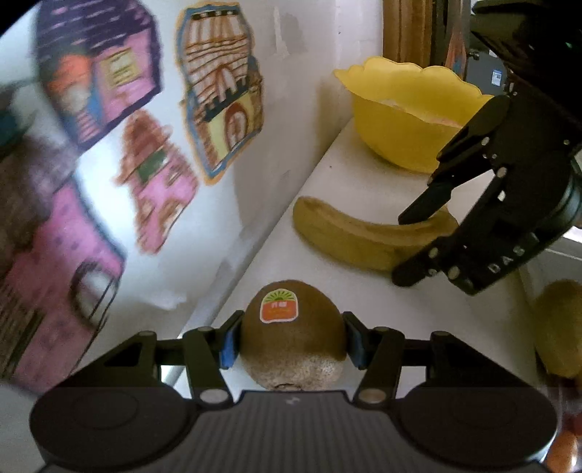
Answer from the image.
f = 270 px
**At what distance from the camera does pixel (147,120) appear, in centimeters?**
Roughly 8.8 cm

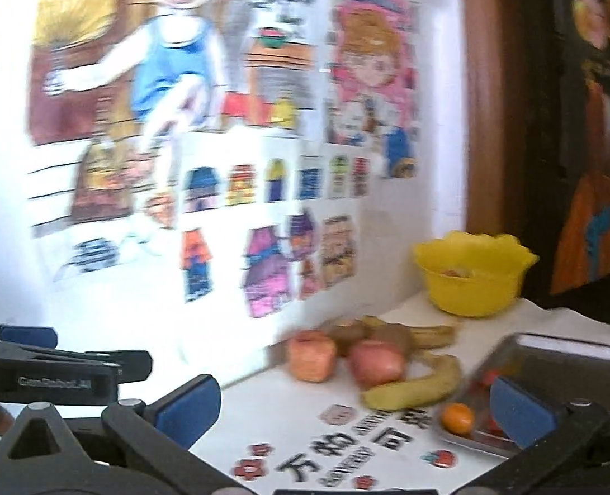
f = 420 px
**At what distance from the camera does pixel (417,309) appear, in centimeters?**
Roughly 70.4 cm

